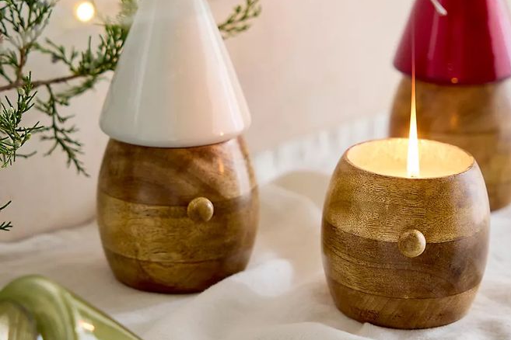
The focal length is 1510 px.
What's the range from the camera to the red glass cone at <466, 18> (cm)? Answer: The red glass cone at <466, 18> sits about 93.6 cm away.
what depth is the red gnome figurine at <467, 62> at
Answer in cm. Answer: The depth is 93.0 cm.
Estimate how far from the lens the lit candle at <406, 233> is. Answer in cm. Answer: Roughly 77.2 cm from the viewpoint.
